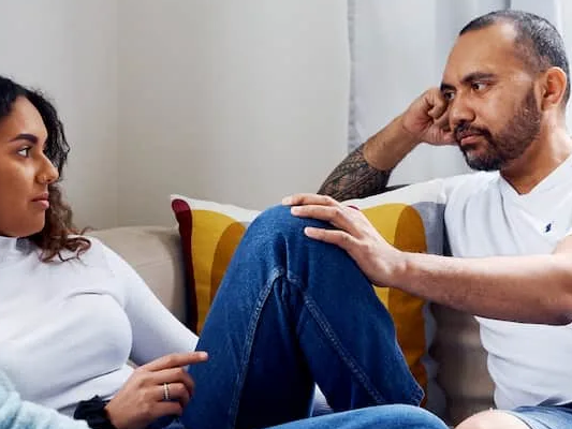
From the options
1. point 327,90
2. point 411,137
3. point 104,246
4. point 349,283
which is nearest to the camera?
point 349,283

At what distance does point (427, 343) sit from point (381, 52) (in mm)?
721

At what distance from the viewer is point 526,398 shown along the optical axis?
2.06m

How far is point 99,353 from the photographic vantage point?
182cm

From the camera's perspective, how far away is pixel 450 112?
230cm

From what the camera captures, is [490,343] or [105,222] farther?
[105,222]

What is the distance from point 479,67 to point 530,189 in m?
0.25

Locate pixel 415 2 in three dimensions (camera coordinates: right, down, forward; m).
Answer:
(0.29, -0.47, 2.69)

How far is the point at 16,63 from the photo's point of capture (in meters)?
2.80

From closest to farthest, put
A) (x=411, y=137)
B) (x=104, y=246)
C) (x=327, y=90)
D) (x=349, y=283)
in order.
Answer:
(x=349, y=283)
(x=104, y=246)
(x=411, y=137)
(x=327, y=90)

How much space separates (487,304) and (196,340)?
1.68ft

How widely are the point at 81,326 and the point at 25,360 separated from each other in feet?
0.37

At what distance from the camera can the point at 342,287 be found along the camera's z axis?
1.72m

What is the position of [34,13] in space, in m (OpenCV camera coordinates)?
(-0.61, -0.49, 2.86)

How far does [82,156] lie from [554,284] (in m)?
1.55

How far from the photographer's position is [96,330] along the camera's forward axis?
1825 millimetres

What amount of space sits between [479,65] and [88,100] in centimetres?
121

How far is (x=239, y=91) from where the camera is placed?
3.03 metres

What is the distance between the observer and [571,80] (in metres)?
2.53

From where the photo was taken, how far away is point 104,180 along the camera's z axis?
124 inches

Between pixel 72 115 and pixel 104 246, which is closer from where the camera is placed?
pixel 104 246

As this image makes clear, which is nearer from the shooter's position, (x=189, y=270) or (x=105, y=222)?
(x=189, y=270)

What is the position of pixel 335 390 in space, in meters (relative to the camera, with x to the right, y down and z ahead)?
(0.07, 0.26, 1.76)
